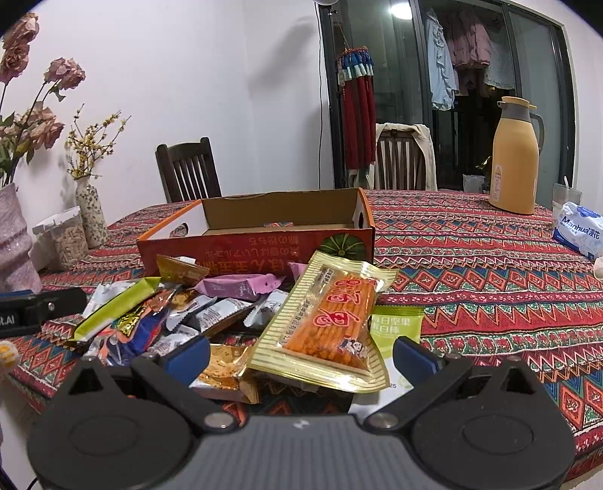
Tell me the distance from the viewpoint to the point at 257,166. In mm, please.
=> It's 2050 mm away.
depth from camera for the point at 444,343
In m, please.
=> The camera is 0.231 m from the point at 444,343.
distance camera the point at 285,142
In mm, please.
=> Roughly 1955 mm.
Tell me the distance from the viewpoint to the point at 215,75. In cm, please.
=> Approximately 130.6 cm.
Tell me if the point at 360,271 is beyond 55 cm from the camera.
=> no
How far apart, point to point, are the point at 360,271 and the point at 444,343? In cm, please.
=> Approximately 11.5 cm.
